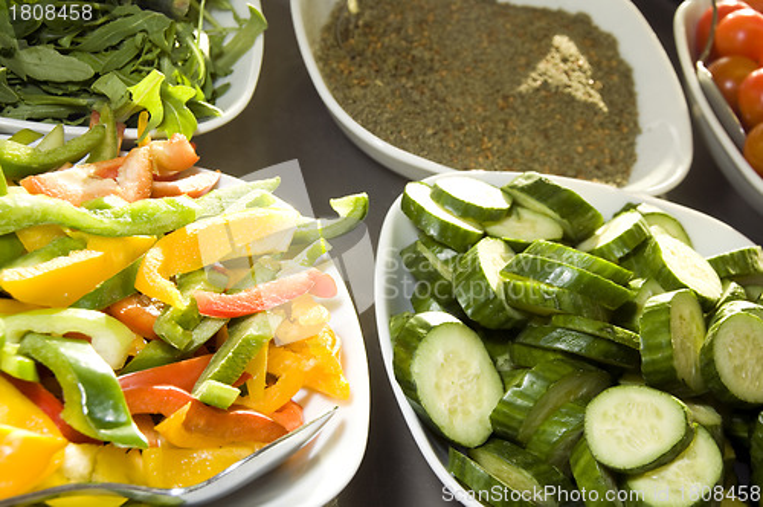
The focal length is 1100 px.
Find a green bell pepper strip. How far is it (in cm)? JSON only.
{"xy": [86, 388], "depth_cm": 38.3}
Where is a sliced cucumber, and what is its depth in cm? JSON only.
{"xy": [447, 376], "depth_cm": 44.4}
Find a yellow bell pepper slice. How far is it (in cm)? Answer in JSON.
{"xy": [211, 246], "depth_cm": 45.0}
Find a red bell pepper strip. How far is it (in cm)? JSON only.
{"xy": [266, 295], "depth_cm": 44.4}
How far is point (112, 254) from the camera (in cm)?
43.2
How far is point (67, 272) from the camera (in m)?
0.414
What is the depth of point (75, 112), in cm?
54.4
